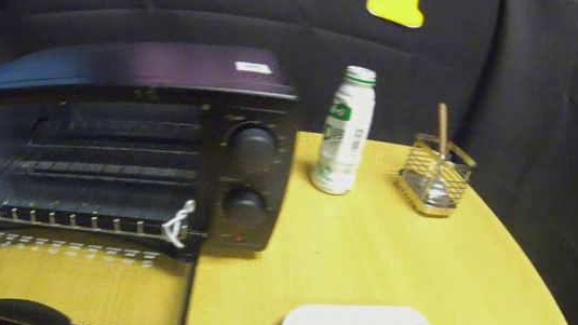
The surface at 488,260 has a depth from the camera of 42 centimetres.
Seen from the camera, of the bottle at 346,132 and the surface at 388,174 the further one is the surface at 388,174.
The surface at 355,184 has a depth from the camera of 56 centimetres.
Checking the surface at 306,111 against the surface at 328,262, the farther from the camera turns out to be the surface at 306,111.
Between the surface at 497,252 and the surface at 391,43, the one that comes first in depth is the surface at 497,252.
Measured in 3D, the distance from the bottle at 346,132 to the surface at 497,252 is 30 centimetres.
